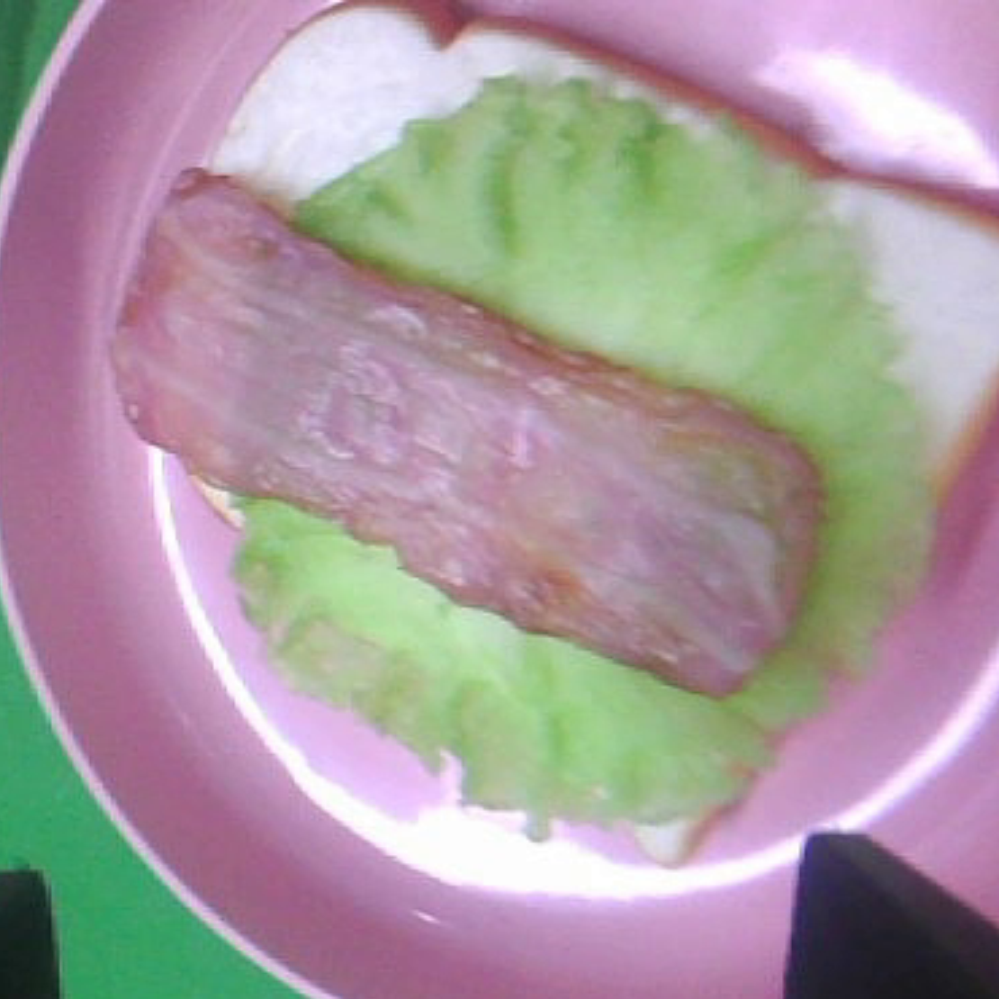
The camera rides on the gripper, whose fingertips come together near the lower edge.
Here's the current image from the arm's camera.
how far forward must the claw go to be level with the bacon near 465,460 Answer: Around 0.105 meters to go.
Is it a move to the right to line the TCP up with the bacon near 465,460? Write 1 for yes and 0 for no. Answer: 1
